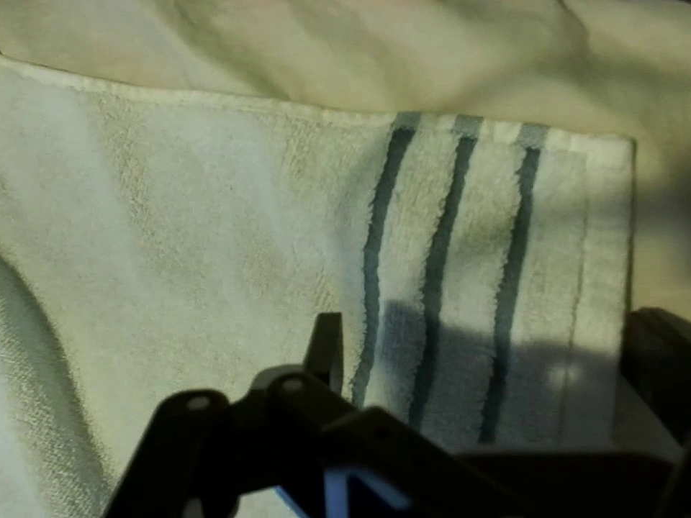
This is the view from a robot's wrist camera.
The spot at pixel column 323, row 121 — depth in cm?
21.1 cm
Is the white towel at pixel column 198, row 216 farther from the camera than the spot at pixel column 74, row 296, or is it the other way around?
the spot at pixel column 74, row 296
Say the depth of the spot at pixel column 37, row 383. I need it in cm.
29.5 cm
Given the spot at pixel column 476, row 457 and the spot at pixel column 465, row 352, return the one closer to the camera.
the spot at pixel column 476, row 457
